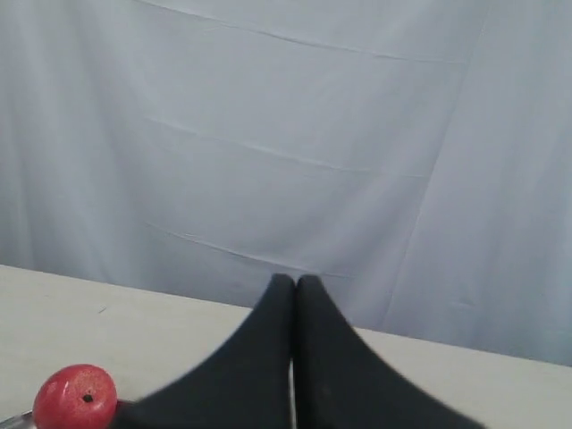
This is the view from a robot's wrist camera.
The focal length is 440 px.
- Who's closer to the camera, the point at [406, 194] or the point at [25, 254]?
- The point at [406, 194]
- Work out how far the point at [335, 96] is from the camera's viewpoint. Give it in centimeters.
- Approx. 84.7 cm
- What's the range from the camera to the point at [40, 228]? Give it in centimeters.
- Approx. 103.0 cm
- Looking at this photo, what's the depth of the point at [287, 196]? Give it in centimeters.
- Approx. 94.7 cm
